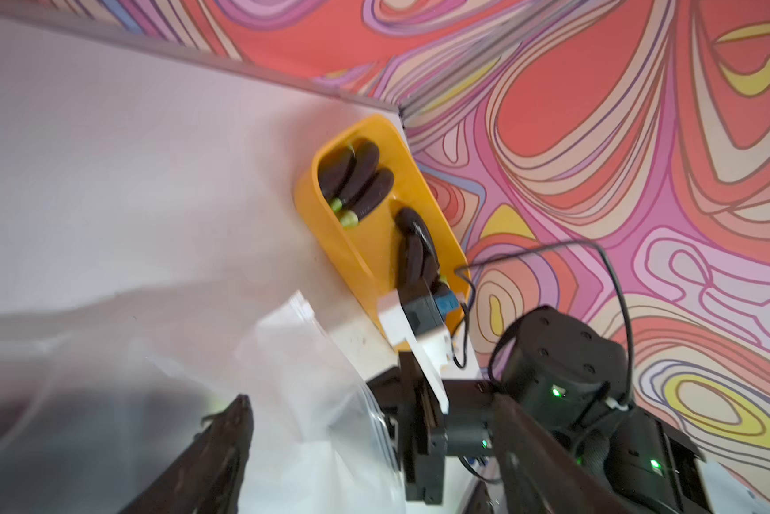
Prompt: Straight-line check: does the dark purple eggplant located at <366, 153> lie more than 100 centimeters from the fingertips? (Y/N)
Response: N.

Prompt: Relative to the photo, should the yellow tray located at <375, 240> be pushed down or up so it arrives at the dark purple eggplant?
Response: Up.

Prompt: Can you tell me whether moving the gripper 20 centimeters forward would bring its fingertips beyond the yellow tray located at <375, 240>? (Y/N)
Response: N.

